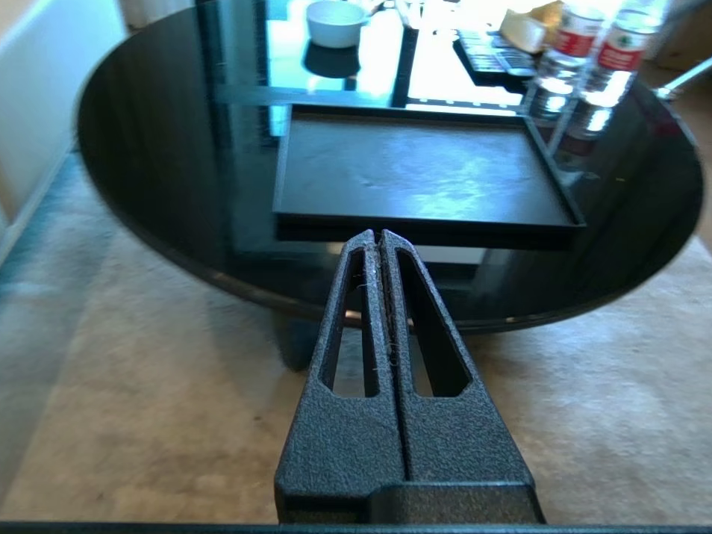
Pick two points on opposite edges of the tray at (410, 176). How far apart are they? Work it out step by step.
True size ~ 35.8 cm
Edge pixels: (277, 171), (559, 183)
Apparent size = sqrt((559 - 277)**2 + (183 - 171)**2) = 282 px
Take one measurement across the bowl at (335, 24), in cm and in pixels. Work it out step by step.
True size ~ 9.9 cm
Edge pixels: (307, 24), (363, 24)
Apparent size = 363 - 307 = 56 px
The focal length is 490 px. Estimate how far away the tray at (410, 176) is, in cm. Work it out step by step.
Depth = focal length * true size / apparent size = 490 * 35.8 / 282 = 62.2 cm
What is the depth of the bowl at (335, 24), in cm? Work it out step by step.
Depth = focal length * true size / apparent size = 490 * 9.9 / 56 = 86.6 cm
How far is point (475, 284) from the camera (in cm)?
50.7
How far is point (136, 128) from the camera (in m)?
0.666
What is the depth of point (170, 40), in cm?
85.3
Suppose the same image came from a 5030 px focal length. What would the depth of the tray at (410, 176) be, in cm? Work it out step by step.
Depth = focal length * true size / apparent size = 5030 * 35.8 / 282 = 638.6 cm
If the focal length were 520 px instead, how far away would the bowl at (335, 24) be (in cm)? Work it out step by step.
Depth = focal length * true size / apparent size = 520 * 9.9 / 56 = 91.9 cm
